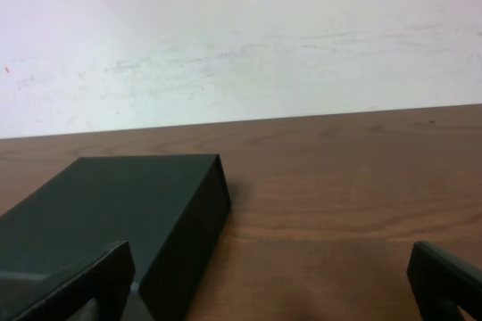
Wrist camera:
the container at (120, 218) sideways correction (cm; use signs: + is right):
-14
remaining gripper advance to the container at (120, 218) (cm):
14
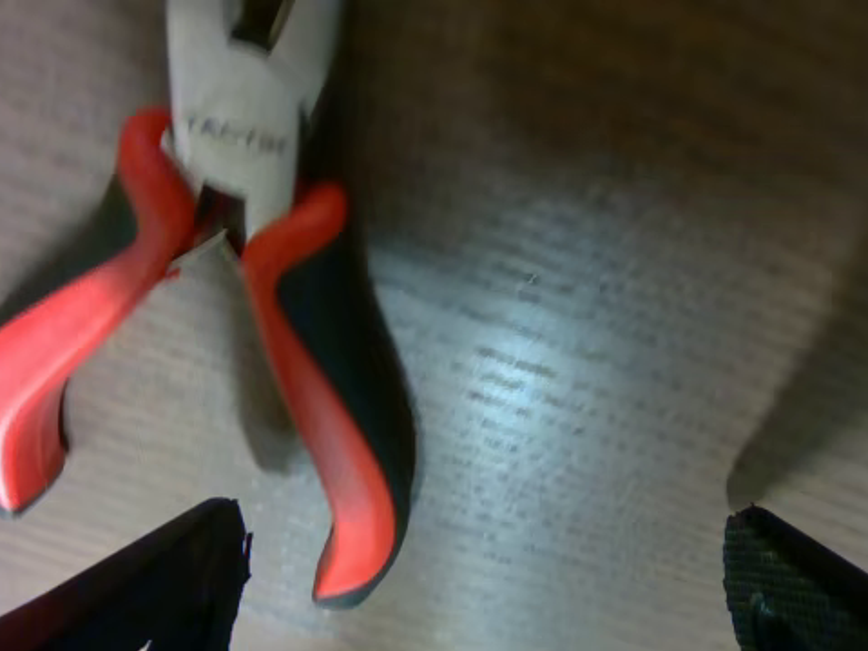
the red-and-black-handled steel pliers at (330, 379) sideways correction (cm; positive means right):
-2
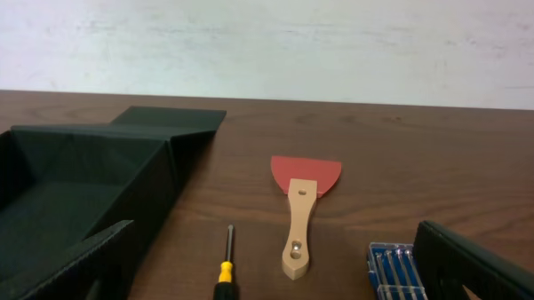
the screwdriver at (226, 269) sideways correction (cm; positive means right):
-4
